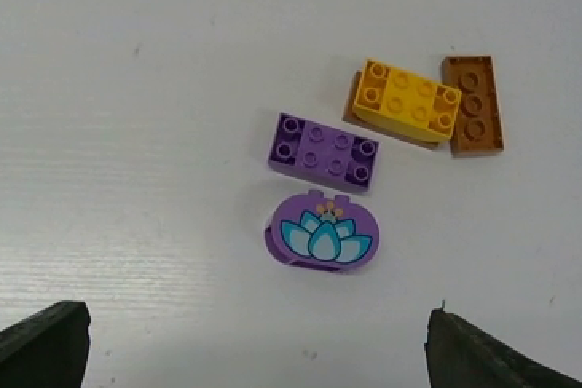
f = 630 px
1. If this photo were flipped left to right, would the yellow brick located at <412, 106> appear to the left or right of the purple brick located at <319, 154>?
left
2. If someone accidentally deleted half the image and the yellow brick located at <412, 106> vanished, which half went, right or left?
right
